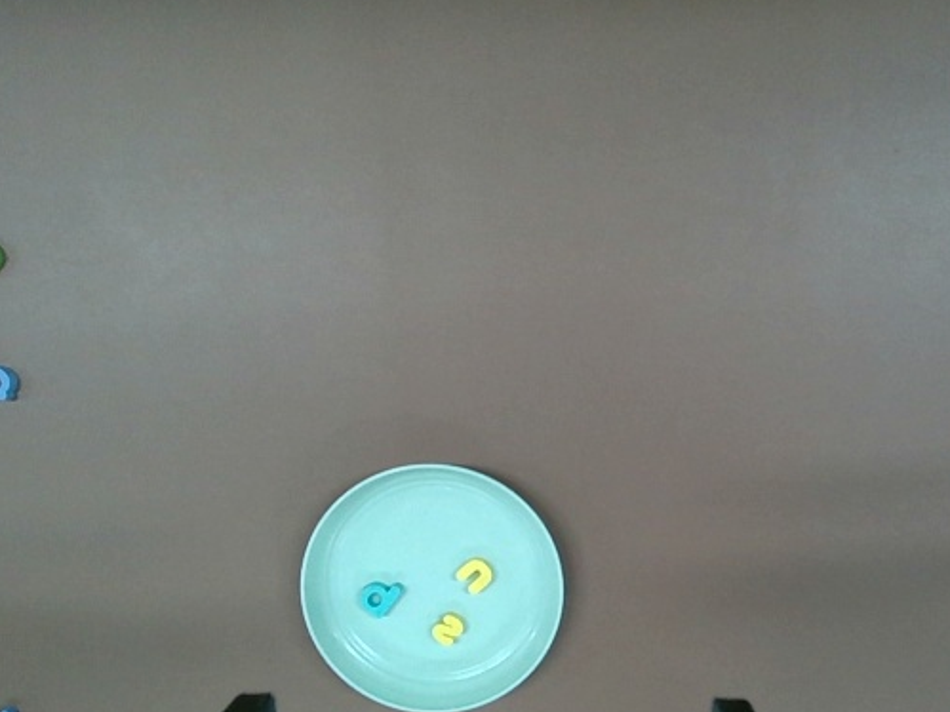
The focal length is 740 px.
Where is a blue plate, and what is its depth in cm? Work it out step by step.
Pixel: (427, 642)
Edge pixels: (301, 589), (562, 589)
Apparent span = 562 - 301 = 261 px
Actual span ≈ 19.8 cm
Distance = focal length · actual span / apparent span = 740 · 19.8 / 261 = 56.1 cm
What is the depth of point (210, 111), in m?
0.528
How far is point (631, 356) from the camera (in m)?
0.556
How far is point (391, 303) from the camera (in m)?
0.549
